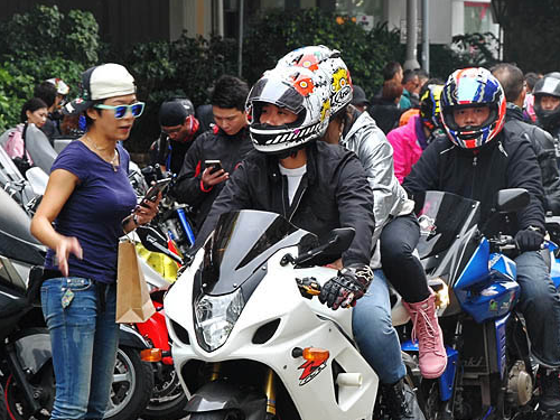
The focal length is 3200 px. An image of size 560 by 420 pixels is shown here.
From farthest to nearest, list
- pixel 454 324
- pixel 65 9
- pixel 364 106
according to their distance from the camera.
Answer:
pixel 65 9, pixel 364 106, pixel 454 324

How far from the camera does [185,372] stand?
37.7 feet

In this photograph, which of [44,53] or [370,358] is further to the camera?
[44,53]

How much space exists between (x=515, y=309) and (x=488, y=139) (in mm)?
834

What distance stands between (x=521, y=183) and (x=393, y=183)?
2.04 metres

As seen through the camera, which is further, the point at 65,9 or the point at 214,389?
the point at 65,9

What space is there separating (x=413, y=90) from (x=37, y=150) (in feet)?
47.9

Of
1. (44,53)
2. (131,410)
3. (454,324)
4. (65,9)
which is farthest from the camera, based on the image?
(65,9)

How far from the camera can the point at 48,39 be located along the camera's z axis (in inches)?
1692

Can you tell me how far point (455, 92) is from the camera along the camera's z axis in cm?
1508

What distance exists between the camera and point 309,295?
11570 millimetres

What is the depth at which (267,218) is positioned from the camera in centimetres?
1171

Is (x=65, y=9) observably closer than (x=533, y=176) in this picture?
No

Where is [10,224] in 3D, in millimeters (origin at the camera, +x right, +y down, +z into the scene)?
(-1396, 76, 16625)

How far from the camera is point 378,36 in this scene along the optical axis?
50.5 metres

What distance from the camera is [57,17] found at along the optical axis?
43.0 m

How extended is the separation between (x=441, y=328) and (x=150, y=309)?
4.57 ft

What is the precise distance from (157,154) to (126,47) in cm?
2893

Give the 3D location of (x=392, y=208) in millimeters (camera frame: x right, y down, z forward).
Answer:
(462, -5, 13112)

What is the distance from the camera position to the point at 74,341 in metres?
12.5

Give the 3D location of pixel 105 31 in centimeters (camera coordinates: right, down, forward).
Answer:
(-296, -303, 5453)

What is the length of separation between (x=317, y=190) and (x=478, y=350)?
85.7 inches

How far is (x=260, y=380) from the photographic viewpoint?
1152 cm
